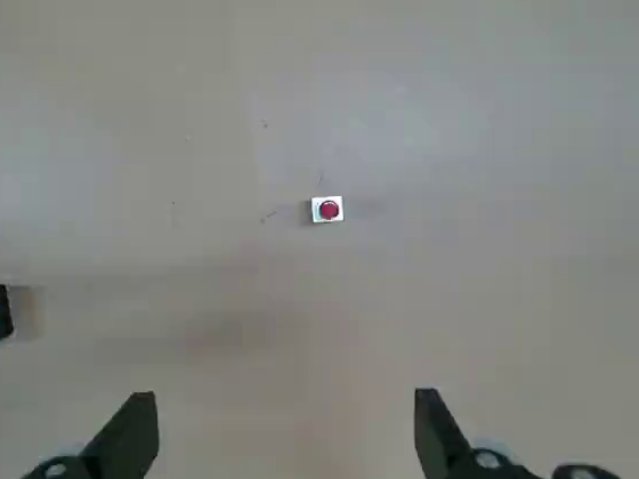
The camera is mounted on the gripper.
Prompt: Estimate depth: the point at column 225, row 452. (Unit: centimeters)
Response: Approx. 62.1 centimeters

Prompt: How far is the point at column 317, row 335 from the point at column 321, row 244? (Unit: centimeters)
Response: Approx. 12.6 centimeters

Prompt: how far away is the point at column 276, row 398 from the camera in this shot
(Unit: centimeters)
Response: Approx. 61.5 centimeters

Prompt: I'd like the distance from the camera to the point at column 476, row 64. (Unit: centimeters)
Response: Approx. 57.0 centimeters

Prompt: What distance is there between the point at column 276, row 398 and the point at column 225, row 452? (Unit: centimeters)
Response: Approx. 10.9 centimeters

